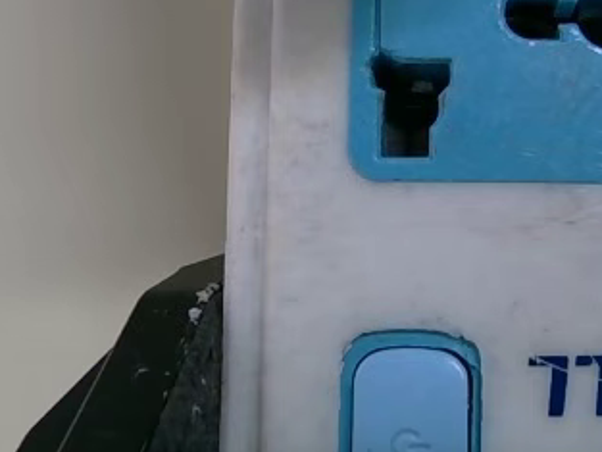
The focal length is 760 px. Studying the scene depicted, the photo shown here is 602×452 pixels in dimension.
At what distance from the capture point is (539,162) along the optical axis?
0.072 meters

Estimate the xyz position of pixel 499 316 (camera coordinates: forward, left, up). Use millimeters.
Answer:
(72, -19, -9)

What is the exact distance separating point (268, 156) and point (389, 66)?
0.050 ft

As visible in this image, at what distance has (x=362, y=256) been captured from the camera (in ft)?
0.245

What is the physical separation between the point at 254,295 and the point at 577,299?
0.032 m

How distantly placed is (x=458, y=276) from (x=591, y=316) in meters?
0.014

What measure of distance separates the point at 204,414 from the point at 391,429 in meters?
0.018

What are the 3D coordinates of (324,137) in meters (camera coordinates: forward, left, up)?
(0.076, -0.002, 0.009)

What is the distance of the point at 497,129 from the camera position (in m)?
0.073

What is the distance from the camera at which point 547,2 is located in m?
0.076

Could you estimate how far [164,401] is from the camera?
0.068m

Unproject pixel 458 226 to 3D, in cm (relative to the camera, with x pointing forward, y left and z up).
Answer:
(7.3, -1.5, 0.0)

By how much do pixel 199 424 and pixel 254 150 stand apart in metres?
0.027

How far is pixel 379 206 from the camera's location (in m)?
0.074

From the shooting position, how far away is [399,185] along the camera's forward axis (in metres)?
0.074

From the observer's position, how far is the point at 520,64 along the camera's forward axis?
2.86 inches

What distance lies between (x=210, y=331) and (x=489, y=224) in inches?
1.17

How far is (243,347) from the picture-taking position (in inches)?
3.02
